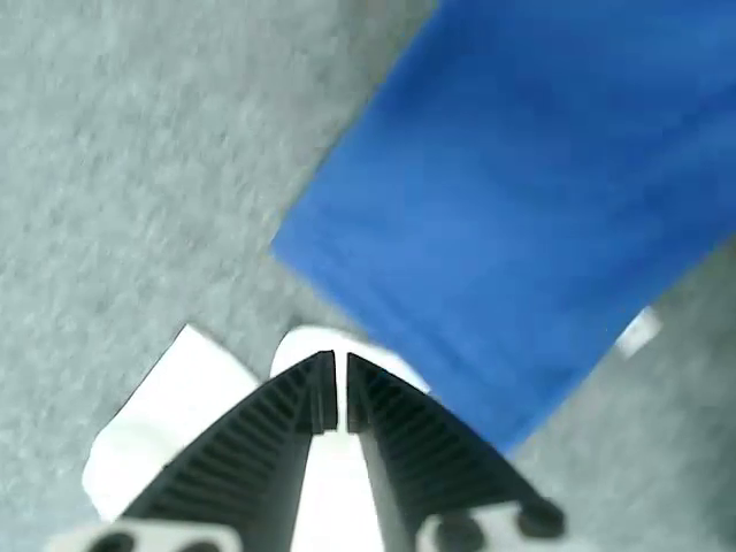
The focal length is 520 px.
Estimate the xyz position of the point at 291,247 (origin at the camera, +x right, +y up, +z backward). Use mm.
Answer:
(-38, 15, -260)

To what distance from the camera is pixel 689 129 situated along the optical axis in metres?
0.204

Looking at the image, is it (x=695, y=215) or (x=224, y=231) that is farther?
(x=224, y=231)

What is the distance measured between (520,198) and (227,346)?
6.63 inches

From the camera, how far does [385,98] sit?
234mm

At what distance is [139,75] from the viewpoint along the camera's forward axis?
26.6 cm

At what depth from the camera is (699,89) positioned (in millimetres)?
200

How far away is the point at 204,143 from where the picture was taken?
263 millimetres

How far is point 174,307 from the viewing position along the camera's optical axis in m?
0.286

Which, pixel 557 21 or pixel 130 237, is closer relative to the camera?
pixel 557 21

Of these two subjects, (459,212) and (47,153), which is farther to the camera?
(47,153)

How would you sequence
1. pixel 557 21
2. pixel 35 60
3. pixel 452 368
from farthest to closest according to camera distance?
1. pixel 35 60
2. pixel 452 368
3. pixel 557 21

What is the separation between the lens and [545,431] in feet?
0.794

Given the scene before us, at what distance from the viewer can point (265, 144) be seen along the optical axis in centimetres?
25.4

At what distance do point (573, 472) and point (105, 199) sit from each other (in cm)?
27.7

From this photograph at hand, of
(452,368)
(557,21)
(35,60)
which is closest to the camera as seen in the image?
(557,21)

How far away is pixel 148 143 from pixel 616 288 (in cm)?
23.8

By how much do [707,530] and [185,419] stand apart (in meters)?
0.263

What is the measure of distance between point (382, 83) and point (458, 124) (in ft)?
0.128

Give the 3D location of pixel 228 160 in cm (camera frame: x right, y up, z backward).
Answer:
(-6.9, 5.9, -26.1)

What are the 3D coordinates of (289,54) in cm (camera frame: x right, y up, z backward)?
(-3.6, 10.4, -24.2)

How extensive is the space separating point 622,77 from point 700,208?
0.200 ft

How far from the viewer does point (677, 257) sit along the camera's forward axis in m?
0.214
